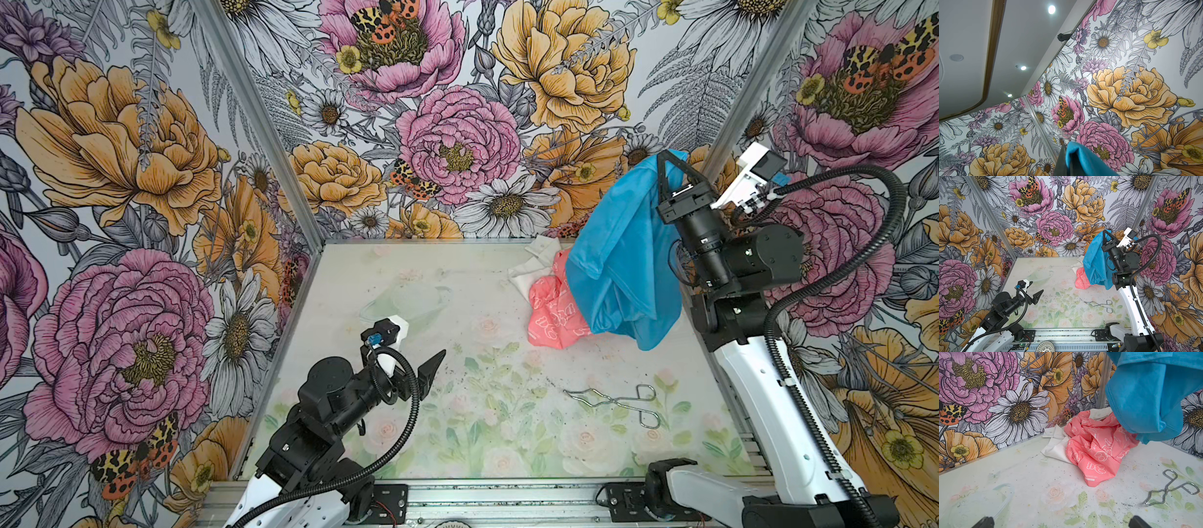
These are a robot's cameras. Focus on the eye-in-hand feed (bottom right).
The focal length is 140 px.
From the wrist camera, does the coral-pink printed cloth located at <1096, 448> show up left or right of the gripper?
Right.

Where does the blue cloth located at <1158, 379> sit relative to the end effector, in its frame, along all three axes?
Right by 180 millimetres; up by 74 millimetres; forward by 215 millimetres.

